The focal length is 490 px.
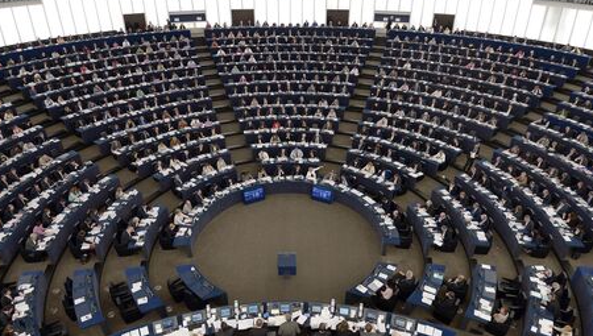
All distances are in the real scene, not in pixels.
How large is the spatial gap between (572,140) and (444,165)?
219 inches

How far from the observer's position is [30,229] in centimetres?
1756

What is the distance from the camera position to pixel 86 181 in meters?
19.7

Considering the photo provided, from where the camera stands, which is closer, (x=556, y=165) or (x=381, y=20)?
(x=556, y=165)

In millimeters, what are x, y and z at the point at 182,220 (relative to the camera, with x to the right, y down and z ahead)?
(-4348, 2016, 18699)

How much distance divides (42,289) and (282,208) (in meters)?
9.84

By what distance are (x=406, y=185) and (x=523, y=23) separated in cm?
1973

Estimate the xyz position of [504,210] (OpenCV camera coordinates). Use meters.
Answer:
(7.76, 1.59, 18.50)

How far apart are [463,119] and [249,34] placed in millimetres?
15723

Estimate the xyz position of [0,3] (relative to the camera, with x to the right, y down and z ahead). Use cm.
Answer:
(-1838, -1022, 3075)

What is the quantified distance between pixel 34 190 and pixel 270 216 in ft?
30.6

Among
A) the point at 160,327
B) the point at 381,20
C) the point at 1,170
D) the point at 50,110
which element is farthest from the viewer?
the point at 381,20

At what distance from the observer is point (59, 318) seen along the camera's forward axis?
48.3 feet

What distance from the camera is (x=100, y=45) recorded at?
3023 centimetres

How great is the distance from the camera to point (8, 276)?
1597 cm

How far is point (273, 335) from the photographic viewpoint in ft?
45.5

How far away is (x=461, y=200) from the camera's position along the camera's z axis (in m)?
19.5

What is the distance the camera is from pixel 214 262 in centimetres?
1795

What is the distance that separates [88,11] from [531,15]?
3028 centimetres

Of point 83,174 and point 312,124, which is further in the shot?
point 312,124

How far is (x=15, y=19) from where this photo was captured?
1239 inches

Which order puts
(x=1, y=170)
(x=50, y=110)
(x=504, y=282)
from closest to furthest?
(x=504, y=282) < (x=1, y=170) < (x=50, y=110)

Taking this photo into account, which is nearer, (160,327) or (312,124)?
(160,327)
